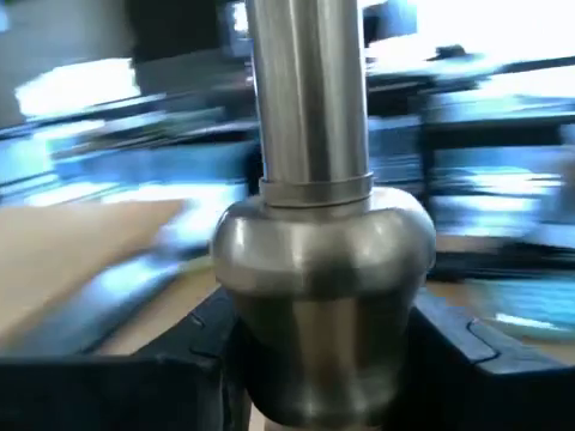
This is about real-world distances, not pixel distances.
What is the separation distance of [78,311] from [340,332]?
648mm

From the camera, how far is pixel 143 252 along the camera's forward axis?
2.459ft

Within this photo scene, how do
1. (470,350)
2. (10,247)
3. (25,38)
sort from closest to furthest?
(470,350), (10,247), (25,38)

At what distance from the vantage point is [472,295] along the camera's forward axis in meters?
0.591

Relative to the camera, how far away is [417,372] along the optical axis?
0.075 meters

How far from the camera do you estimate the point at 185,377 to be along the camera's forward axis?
1.81 inches

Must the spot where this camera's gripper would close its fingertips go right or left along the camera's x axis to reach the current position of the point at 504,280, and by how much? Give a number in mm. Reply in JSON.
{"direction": "right", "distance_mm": 326}

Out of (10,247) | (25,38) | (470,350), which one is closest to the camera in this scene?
(470,350)

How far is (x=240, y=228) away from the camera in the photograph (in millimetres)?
71

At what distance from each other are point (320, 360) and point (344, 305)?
1.2 centimetres

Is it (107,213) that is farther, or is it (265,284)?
(107,213)

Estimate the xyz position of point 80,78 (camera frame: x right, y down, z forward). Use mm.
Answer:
(-1748, -1160, 3217)

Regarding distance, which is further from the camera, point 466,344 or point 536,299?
point 536,299

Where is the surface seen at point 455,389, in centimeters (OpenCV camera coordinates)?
(2.7, 2.8, 6.2)

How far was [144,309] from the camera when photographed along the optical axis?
2.189 ft

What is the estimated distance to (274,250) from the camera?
0.214 ft

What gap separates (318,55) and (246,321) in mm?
48

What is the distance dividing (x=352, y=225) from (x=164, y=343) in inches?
1.47

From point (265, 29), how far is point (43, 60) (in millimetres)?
3918

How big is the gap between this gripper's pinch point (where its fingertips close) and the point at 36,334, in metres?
0.571

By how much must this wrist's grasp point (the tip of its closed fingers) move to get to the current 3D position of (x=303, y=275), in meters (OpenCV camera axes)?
(-0.004, -0.010, -0.047)

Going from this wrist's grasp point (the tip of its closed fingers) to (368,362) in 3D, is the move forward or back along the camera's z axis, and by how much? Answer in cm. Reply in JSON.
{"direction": "back", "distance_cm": 4.0}

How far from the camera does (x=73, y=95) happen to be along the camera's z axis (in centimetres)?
324.9

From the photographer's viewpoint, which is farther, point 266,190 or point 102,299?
point 102,299

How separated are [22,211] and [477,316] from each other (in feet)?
3.661

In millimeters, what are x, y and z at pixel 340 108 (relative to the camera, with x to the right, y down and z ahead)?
(9, -18, 64)

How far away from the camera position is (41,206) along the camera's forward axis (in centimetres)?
105.5
